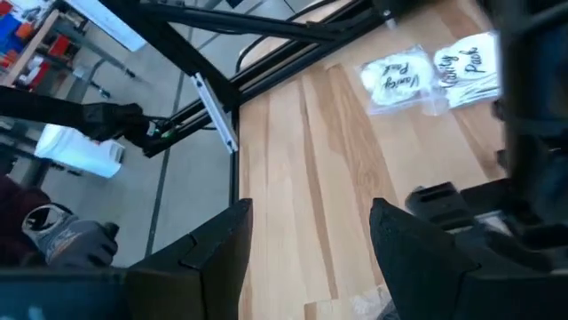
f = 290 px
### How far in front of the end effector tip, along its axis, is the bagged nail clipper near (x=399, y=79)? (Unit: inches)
11.5

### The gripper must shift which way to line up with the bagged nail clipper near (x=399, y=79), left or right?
right

